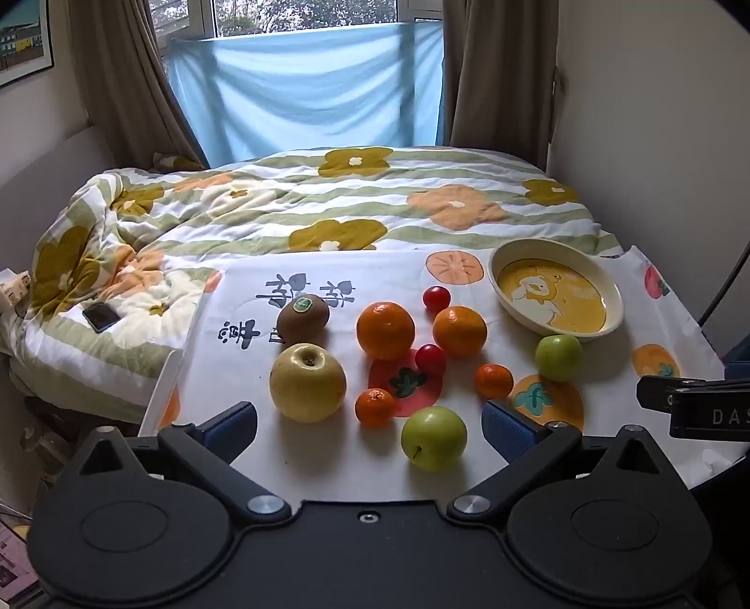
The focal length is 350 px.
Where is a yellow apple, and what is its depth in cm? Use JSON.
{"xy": [307, 382], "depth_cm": 29.4}
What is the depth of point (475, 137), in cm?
141.3
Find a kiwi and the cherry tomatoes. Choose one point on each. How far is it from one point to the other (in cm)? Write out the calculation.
Kiwi: pixel (303, 319), depth ≈ 38.0 cm
Cherry tomatoes: pixel (430, 360), depth ≈ 34.8 cm
Gap in the image plane ≈ 14.1 cm
Depth gap = 38.0 - 34.8 = 3.2 cm
Total distance = sqrt(gap in the image plane^2 + depth gap^2) = sqrt(14.1^2 + 3.2^2) = 14.5 cm
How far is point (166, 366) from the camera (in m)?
0.326
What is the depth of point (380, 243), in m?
0.832
